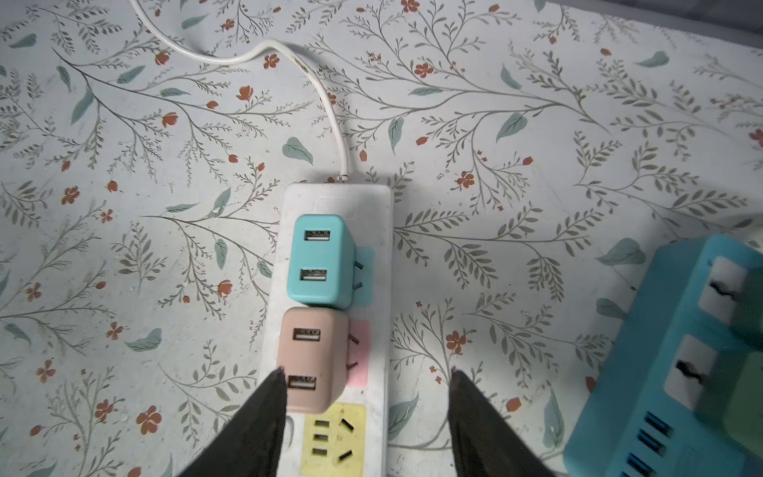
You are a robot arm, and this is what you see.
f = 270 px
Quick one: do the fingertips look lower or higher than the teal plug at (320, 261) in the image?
lower
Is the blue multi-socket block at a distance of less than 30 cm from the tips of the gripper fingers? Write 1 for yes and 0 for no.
1
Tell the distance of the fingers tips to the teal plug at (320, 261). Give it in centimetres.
5.3 cm
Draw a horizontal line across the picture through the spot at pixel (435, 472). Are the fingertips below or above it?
above
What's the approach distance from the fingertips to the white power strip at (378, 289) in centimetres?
7.1 cm
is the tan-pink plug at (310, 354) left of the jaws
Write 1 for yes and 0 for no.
1
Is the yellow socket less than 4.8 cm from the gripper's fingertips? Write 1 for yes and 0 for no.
0
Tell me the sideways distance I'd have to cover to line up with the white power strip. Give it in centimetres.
right by 0.9 cm
